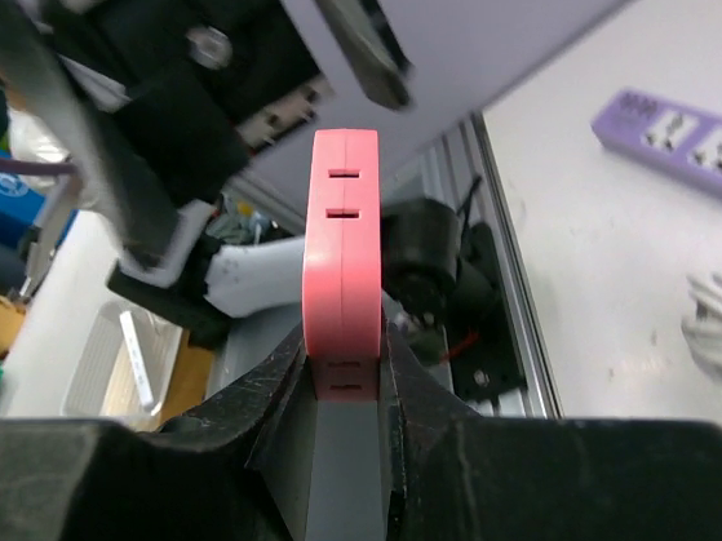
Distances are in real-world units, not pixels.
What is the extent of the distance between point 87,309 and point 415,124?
57.29 inches

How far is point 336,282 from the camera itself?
0.111 metres

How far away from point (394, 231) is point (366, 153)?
0.985 feet

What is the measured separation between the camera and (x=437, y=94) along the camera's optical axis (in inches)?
26.16

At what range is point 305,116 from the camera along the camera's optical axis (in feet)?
0.745

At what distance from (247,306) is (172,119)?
1.196 feet

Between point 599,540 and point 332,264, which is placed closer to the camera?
point 599,540

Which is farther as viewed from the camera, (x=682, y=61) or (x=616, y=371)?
(x=682, y=61)

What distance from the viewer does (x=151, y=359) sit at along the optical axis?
1276 millimetres

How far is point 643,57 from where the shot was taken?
1.677 feet

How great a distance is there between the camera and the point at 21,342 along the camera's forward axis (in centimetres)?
203.5

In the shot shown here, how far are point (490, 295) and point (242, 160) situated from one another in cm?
32.5

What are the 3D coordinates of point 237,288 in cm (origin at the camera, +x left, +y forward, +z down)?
(13.1, 53.8, 1.9)

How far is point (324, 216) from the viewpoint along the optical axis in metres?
0.119

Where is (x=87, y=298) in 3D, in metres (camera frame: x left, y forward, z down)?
(0.948, 1.757, 0.098)

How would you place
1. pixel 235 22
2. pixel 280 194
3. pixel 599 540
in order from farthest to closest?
pixel 280 194 > pixel 235 22 > pixel 599 540

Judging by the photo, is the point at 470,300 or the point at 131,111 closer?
the point at 131,111

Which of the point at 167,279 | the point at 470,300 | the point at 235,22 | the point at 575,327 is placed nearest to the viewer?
the point at 235,22

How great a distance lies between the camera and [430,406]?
0.085 m

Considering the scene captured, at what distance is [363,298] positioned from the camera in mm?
111

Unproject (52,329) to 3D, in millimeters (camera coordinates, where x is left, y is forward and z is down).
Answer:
(1119, 1838, 215)

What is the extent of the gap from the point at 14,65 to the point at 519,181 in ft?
1.598

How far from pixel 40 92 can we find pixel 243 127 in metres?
0.076
